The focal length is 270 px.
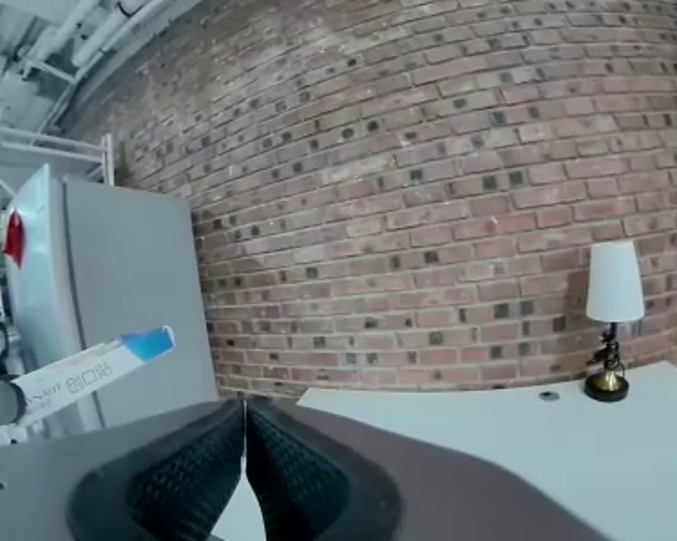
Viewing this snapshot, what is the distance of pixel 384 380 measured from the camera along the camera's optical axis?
2.871ft

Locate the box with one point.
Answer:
(96, 368)

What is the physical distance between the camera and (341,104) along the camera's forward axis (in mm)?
808

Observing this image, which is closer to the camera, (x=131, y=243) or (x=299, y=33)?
(x=131, y=243)

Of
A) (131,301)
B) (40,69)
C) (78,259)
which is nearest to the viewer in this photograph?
(78,259)

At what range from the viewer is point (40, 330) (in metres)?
0.429

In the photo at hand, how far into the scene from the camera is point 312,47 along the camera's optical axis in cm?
79.8

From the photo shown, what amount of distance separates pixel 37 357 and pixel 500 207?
55.34 inches

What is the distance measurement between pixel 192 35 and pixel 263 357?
1.478 metres

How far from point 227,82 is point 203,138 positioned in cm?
25.1

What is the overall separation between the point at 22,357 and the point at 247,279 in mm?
901

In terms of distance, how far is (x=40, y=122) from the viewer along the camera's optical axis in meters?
1.015

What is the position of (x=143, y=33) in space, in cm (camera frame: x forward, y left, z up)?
(91.6, 94.7, 132.3)

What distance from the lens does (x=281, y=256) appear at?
910 millimetres

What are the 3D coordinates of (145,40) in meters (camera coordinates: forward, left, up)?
(0.944, 0.949, 1.290)

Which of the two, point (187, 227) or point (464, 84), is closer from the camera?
point (464, 84)

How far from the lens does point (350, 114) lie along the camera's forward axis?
2.650ft

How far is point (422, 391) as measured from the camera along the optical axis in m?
0.849
